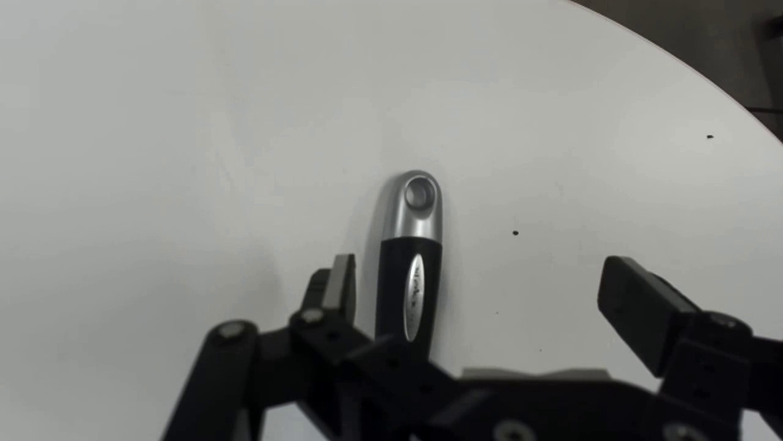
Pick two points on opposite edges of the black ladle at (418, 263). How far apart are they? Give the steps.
True span ~ 2.9 cm
Opposite edges: (379, 260), (441, 266)
Span in the image = sqrt((441 - 379)**2 + (266 - 260)**2) = 62 px
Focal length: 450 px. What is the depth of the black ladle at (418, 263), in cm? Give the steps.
Distance from the camera = focal length * true span / span in the image = 450 * 2.9 / 62 = 21.0 cm
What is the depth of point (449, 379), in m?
0.087
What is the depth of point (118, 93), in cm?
20.1
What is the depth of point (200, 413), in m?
0.082
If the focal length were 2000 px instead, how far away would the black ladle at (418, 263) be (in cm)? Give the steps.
Distance from the camera = focal length * true span / span in the image = 2000 * 2.9 / 62 = 93.5 cm
